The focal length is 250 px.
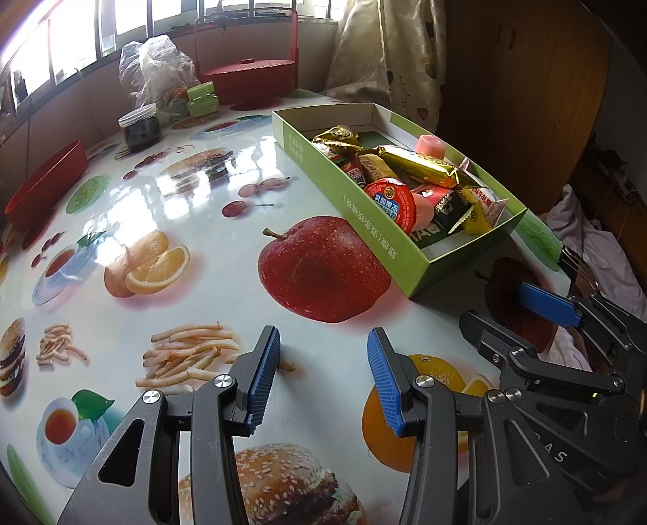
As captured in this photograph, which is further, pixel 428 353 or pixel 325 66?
pixel 325 66

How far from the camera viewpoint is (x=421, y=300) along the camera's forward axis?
14.6 cm

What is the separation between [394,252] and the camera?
141mm

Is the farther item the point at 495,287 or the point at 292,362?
the point at 495,287

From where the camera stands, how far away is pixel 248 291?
0.145 m

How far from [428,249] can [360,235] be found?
51 millimetres

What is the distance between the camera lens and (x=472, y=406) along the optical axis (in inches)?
2.55

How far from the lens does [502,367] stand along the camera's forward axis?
92 mm

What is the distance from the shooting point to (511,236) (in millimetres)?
190

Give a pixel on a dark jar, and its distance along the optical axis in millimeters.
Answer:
(139, 125), 262 millimeters

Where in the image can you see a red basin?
(44, 186)

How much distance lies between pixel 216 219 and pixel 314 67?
29.19 inches

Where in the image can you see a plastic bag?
(155, 76)

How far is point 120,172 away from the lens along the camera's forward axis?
23.9 centimetres

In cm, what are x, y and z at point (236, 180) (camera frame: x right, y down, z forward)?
(-8.0, -8.5, 21.3)

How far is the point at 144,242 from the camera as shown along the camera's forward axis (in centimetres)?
16.4

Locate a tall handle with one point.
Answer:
(294,40)

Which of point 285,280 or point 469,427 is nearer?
point 469,427

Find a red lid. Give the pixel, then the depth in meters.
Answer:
(392, 201), 0.148 meters

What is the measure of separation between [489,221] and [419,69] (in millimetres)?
639

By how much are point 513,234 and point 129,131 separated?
0.535 metres

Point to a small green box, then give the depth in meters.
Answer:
[201,99], 0.311 meters

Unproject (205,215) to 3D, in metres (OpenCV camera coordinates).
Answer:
(-0.094, -0.046, 0.184)
